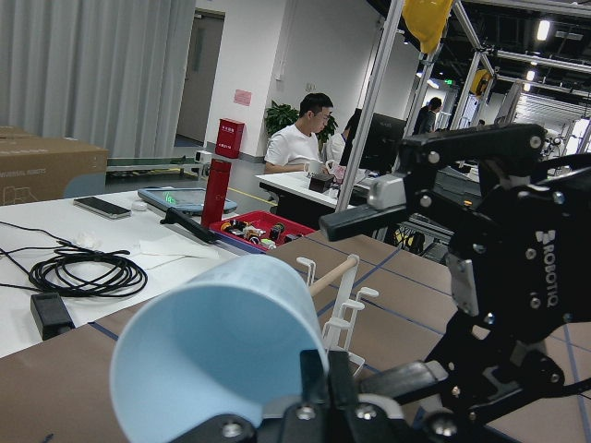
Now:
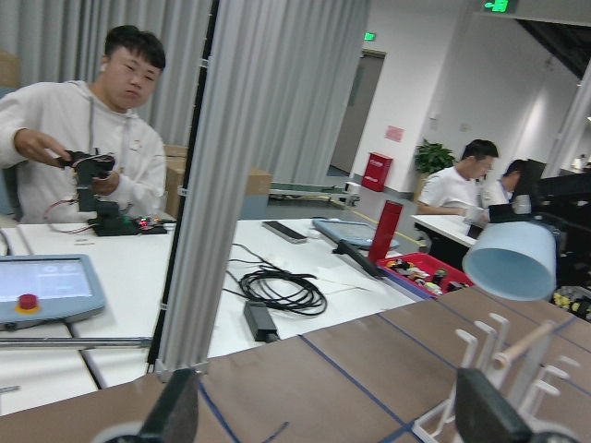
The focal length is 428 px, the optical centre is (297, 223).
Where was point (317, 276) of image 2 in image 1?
[135, 251]
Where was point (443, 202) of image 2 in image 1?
[288, 160]
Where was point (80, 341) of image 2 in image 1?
out of view
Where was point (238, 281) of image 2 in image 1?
[29, 273]
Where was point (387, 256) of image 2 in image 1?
[222, 218]
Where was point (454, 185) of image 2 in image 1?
[297, 141]
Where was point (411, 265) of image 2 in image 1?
[247, 224]
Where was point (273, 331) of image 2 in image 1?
[67, 324]
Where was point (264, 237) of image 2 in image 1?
[75, 217]
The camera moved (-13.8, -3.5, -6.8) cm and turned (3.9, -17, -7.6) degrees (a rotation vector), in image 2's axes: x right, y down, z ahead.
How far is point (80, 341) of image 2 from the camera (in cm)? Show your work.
Match in image 1: out of view, so can't triangulate
Estimated depth ~ 66.5 cm
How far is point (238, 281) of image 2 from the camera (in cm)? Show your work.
Match in image 1: (29, 273)
Lens distortion: small
With the camera's turn undone = (29, 273) rotated by (-3.9, 17, 7.6) degrees = (175, 271)
Disparity in x = 175 - 238 = -63 px
Pixels from centre = 175 - 297 = -122 px
Depth = (focal length * move right - pixels from centre * move ahead) / disparity = (428 * (-13.8) - (-122) * (-6.8)) / (-63) = (-5906.4 - 829.6) / (-63) = -6736 / (-63) = 106.9 cm
